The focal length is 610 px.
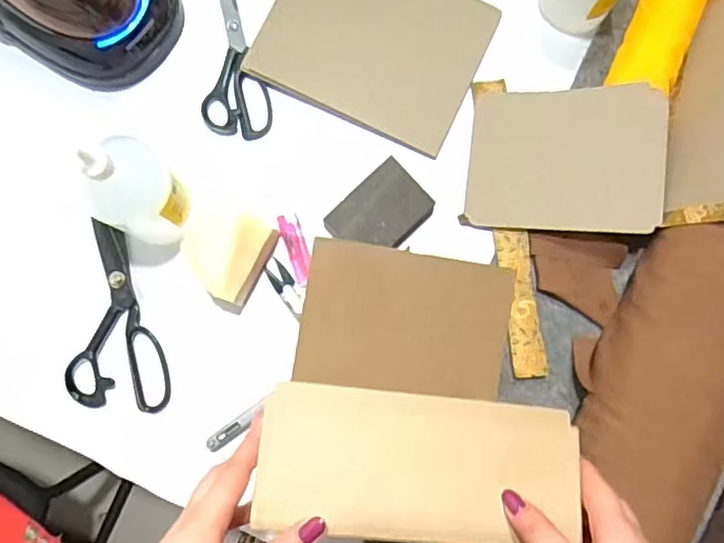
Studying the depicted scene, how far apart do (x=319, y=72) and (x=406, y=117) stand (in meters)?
0.103

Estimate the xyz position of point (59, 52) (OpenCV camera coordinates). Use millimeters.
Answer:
(-294, -213, 598)

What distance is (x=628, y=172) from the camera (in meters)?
0.595

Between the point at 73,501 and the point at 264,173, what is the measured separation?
0.966m

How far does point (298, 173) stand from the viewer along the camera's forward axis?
63.6 centimetres

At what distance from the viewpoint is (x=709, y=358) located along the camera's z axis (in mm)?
515

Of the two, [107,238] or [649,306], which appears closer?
[649,306]

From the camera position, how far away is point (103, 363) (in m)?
0.609

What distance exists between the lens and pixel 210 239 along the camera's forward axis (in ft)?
2.027

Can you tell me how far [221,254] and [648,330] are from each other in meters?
0.409

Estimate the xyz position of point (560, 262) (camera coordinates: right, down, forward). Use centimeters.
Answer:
(20.2, -0.9, 62.0)

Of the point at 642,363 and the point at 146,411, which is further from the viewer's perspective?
the point at 146,411

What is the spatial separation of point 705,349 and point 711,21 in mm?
350

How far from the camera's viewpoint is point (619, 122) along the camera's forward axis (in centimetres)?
60.1

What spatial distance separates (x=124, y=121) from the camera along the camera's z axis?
24.76 inches

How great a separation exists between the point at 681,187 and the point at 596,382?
10.21 inches

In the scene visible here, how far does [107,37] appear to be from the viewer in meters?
0.584

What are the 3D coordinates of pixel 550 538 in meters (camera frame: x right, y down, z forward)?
(0.116, 0.164, 0.375)

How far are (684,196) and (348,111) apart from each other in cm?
38.3

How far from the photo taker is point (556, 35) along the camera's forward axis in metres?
0.638

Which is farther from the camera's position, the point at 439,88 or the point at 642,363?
the point at 439,88
